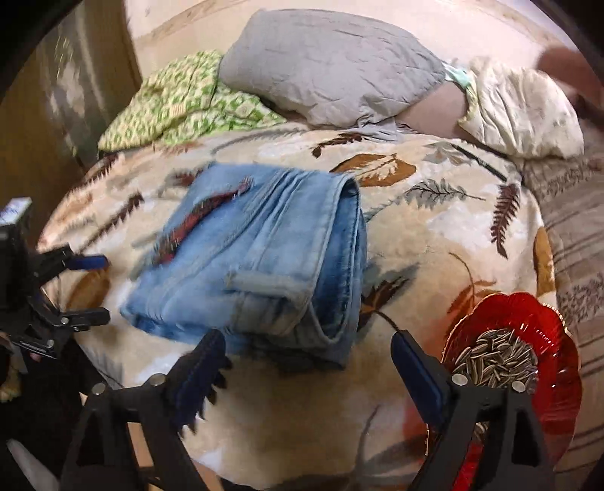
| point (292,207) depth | 20 centimetres |
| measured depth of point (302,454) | 14 centimetres |
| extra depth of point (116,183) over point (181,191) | 7 centimetres |
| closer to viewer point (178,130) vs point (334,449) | point (334,449) |
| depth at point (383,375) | 17 centimetres |
